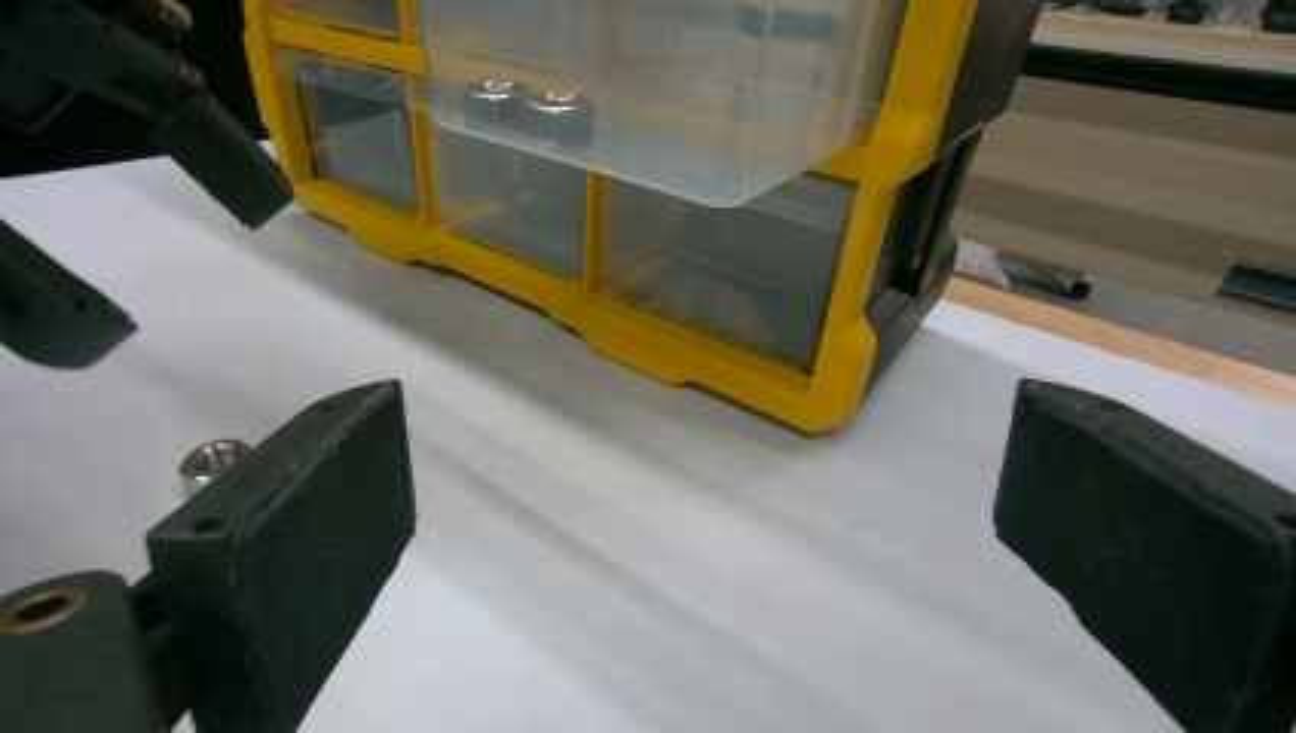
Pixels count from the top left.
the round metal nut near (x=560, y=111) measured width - 1.4 cm.
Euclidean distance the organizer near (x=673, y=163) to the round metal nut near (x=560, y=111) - 4.0 cm.
